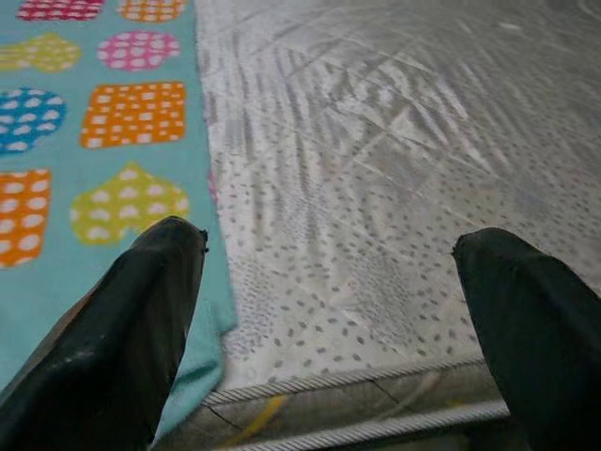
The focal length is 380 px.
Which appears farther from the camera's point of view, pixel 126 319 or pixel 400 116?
pixel 400 116

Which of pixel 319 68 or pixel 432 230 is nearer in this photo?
pixel 432 230

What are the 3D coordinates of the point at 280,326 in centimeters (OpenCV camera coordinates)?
(-2.2, 10.1, 37.4)

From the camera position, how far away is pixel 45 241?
0.405m

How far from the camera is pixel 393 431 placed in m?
0.385

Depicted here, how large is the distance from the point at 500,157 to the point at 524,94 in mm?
194

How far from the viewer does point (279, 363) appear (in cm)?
35.4

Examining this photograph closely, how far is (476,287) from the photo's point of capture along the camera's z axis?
9.3 centimetres

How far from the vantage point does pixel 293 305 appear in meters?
0.389

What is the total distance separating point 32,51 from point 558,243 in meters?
0.813

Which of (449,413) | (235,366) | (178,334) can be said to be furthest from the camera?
(449,413)

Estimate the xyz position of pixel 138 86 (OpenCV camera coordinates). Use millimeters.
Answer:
(-249, -206, 581)

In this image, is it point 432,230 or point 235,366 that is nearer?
point 235,366

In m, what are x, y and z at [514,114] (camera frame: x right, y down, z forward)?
(0.342, -0.176, 0.622)

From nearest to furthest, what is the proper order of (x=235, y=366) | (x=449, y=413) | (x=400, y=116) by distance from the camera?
(x=235, y=366), (x=449, y=413), (x=400, y=116)

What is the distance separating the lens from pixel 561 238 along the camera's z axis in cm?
46.9

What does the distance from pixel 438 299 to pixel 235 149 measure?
1.033 ft

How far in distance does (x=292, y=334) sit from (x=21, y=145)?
42.2cm

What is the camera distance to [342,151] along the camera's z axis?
1.752 ft

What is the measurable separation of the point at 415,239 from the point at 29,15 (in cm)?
76.0

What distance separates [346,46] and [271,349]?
58.0 cm

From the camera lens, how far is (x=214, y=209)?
17.79 inches

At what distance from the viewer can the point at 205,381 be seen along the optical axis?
0.326m
